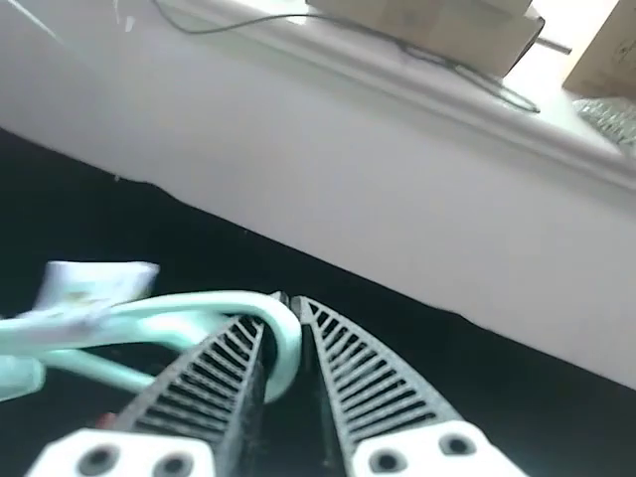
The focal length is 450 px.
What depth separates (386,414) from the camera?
8.8 centimetres

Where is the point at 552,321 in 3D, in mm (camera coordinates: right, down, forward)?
(273, 102, 557)

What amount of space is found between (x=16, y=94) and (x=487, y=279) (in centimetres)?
63.1

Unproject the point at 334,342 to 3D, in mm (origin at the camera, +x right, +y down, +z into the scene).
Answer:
(1, 26, 113)

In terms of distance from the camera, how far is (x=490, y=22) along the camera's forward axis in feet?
1.239

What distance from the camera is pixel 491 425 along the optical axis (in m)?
0.483

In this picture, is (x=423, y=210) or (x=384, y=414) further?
(x=423, y=210)

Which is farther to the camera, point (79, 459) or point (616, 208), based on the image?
point (616, 208)

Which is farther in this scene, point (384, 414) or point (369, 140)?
point (369, 140)

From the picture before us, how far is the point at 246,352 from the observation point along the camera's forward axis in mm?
111

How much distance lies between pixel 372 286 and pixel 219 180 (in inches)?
9.51

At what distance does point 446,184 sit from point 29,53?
0.498 metres

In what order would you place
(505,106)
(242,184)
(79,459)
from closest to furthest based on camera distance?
1. (79,459)
2. (505,106)
3. (242,184)

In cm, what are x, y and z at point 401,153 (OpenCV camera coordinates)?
(7.4, -8.9, 46.7)

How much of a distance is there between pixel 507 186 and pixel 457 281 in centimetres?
15.2

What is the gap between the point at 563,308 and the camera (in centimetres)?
53.9

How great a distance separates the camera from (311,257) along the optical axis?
23.87 inches

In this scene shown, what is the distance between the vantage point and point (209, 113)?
50.1 cm

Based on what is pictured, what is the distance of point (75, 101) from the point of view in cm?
54.4

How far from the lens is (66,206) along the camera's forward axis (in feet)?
1.899

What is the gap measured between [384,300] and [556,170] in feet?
0.840

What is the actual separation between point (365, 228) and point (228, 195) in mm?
182

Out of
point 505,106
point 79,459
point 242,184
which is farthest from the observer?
point 242,184
